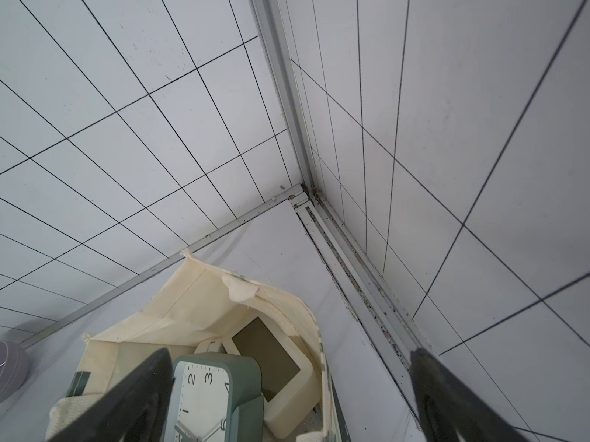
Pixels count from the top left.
which is deeper pixel (x=35, y=283) or pixel (x=71, y=190)
1) pixel (x=71, y=190)
2) pixel (x=35, y=283)
2
Report the point-to-point distance between pixel (x=202, y=249) and pixel (x=58, y=290).
1) 0.298 metres
2) 0.476 metres
3) 0.186 metres
4) 0.117 metres
1
Measure how far pixel (x=179, y=378) and pixel (x=35, y=283) are from each other.
1) 0.222 metres
2) 0.434 metres
2
what depth is pixel (x=121, y=317) at
1) 0.521 metres
2) 0.177 metres
3) 0.104 metres
4) 0.304 metres
1
